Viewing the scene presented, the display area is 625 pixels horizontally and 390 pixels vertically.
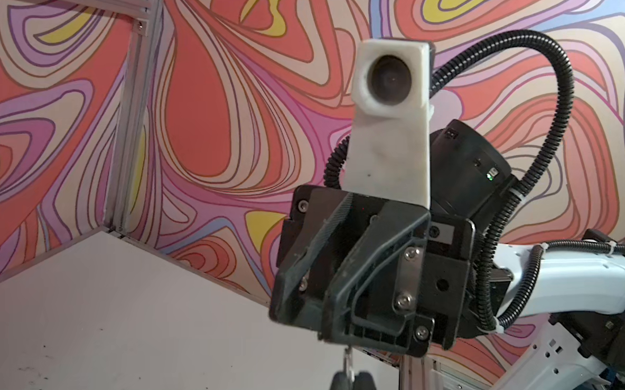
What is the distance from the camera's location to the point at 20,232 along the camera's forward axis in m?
0.683

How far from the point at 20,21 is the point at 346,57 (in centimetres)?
48.6

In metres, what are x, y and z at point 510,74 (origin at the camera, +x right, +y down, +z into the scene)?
(0.344, -0.195, 0.581)

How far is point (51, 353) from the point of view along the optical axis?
56.2cm

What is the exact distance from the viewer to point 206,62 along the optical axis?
0.729 metres

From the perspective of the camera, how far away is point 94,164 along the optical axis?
782 millimetres

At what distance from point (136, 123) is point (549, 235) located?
87.2 centimetres

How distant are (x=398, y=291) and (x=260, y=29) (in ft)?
2.052

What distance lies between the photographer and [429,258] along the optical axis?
0.196m

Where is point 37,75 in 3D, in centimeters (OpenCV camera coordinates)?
(-42.5, -17.4, 60.2)

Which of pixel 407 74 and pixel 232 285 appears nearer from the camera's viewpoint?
pixel 407 74

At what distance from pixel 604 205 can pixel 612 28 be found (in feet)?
0.943

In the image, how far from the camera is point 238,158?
770mm

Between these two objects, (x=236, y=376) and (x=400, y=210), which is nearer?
(x=400, y=210)

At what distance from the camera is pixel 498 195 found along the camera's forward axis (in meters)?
0.248

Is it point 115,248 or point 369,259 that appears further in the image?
point 115,248

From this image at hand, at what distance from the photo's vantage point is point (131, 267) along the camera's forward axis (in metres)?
0.763
